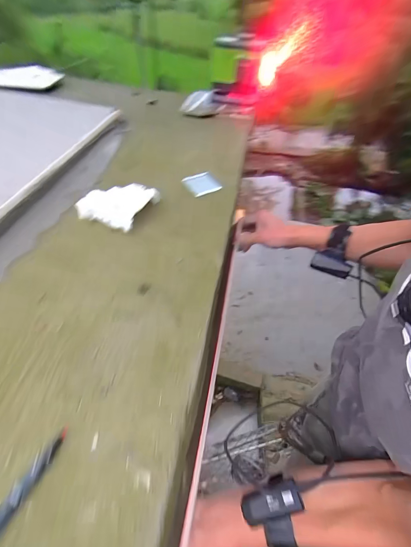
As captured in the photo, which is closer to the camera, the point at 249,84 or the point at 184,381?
the point at 184,381

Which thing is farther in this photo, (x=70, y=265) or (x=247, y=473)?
(x=247, y=473)

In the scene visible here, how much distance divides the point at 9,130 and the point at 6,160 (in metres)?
0.112

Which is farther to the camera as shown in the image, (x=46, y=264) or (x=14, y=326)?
(x=46, y=264)

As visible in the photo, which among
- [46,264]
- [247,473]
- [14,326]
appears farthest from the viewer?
[247,473]

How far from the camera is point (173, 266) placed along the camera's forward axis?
0.305 metres

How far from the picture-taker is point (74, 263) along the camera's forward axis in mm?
293

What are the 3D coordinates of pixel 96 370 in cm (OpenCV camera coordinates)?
(-9.1, 8.2, 22.0)

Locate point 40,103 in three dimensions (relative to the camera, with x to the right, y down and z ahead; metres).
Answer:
(-0.351, -0.361, 0.566)

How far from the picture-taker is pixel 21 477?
168 mm

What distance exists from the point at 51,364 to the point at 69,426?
0.179ft

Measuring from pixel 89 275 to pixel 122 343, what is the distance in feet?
0.297

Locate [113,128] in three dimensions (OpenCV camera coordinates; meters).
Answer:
(-0.175, -0.274, 0.504)

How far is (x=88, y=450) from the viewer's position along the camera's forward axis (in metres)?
0.183

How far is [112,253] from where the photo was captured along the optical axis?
0.994ft

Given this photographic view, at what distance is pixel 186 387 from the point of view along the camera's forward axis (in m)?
0.220

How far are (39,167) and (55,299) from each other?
64.3 centimetres

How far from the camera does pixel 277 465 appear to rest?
115.4 cm

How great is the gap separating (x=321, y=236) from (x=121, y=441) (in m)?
0.484

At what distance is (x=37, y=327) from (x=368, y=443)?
44.9 cm

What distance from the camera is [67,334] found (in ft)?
0.783

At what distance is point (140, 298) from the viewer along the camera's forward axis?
0.882ft

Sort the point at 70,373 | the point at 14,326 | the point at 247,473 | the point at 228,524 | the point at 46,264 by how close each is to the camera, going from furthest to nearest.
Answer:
the point at 247,473 > the point at 228,524 > the point at 46,264 > the point at 14,326 > the point at 70,373
